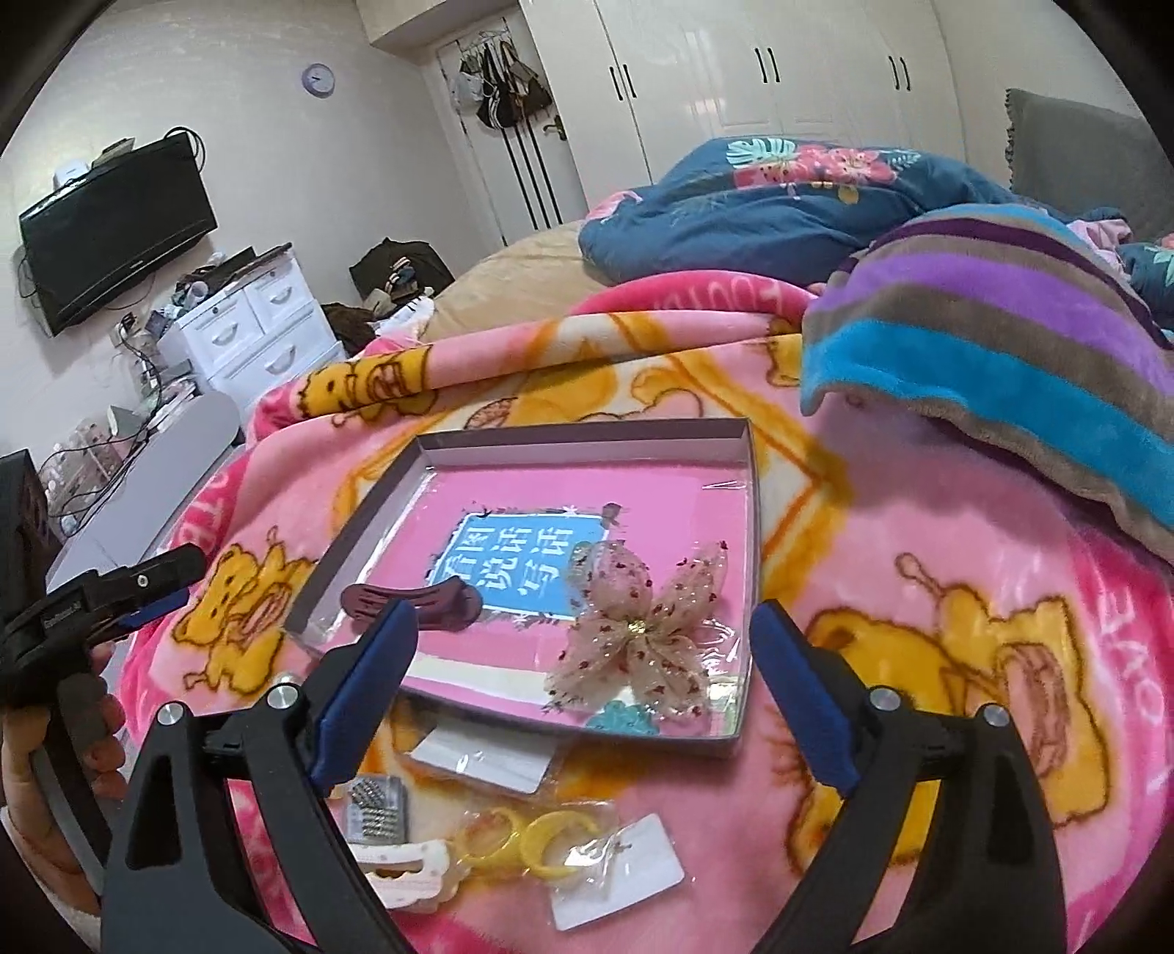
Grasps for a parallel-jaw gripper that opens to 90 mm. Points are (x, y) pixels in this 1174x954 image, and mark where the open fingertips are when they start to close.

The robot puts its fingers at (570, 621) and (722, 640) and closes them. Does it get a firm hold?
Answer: Yes

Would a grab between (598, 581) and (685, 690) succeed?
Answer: No

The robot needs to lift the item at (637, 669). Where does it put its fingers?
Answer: [[567, 622], [722, 642]]

